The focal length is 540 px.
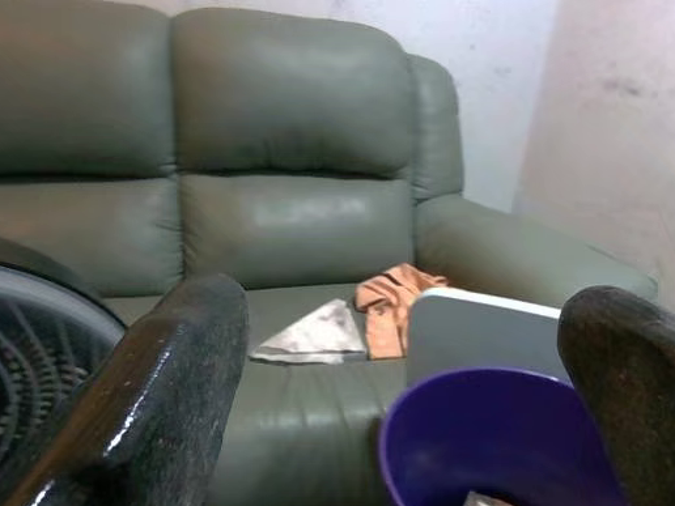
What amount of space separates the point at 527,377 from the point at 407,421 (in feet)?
0.49

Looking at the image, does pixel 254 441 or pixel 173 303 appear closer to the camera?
pixel 173 303

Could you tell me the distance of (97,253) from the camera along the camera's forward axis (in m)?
1.02

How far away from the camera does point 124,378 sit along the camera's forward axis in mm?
64

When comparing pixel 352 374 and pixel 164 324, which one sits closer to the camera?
pixel 164 324

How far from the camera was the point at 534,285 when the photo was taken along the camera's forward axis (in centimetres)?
91.8

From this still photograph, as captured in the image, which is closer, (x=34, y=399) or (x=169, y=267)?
(x=34, y=399)

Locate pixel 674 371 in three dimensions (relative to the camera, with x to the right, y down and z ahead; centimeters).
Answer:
(4.4, 1.5, 6.6)

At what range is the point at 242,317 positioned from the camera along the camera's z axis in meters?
0.10

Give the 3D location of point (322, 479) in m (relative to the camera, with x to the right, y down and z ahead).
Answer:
(-0.020, 0.310, 0.723)

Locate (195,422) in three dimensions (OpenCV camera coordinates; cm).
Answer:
(-1.9, 2.3, 7.3)

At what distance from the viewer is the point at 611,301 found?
86 millimetres

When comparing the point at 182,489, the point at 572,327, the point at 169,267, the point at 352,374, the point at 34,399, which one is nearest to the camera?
the point at 182,489

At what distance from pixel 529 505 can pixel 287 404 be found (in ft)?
1.12

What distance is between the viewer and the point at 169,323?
75 mm

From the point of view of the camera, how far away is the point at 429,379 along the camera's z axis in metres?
0.56

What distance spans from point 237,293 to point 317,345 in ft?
2.71

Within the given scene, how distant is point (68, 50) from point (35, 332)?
891 mm

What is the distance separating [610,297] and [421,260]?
1118 mm

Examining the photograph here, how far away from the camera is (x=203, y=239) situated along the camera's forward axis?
1091 mm

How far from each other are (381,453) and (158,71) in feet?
2.92

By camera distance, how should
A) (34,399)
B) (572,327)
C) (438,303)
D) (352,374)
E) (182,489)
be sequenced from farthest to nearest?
(352,374) → (438,303) → (34,399) → (572,327) → (182,489)

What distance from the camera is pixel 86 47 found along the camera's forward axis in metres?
1.01
